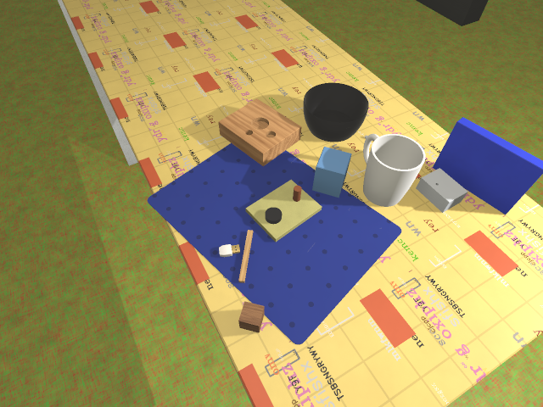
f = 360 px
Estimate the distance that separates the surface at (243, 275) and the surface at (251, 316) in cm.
7
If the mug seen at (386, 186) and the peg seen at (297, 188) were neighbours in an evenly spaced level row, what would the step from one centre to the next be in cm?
15
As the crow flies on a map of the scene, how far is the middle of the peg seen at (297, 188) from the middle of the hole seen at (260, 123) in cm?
17
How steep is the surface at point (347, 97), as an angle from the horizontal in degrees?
80
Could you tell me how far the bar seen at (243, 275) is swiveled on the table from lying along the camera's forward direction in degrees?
5
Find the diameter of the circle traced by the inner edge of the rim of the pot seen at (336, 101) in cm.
12
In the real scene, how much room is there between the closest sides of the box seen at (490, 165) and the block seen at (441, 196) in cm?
2
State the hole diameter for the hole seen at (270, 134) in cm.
2
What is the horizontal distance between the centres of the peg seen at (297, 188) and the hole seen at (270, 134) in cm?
14
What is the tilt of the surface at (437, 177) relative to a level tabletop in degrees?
0
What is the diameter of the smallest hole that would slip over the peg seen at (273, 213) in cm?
3
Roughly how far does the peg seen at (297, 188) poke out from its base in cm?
3
